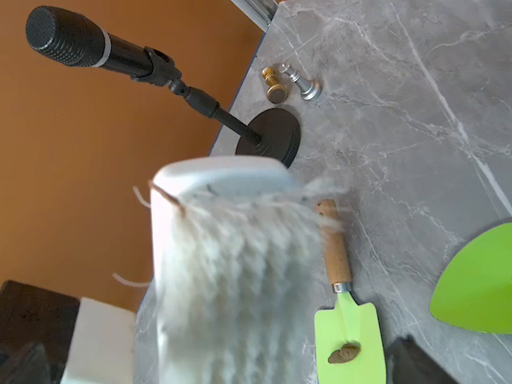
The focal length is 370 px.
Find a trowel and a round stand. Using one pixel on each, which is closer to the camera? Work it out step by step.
Trowel: pixel (351, 367), depth ≈ 34.0 cm
Round stand: pixel (277, 125), depth ≈ 53.6 cm
Depths: 34.0 < 53.6
Closer to the camera: trowel
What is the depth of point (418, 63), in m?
0.43
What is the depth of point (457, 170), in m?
0.35
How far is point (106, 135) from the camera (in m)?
0.63
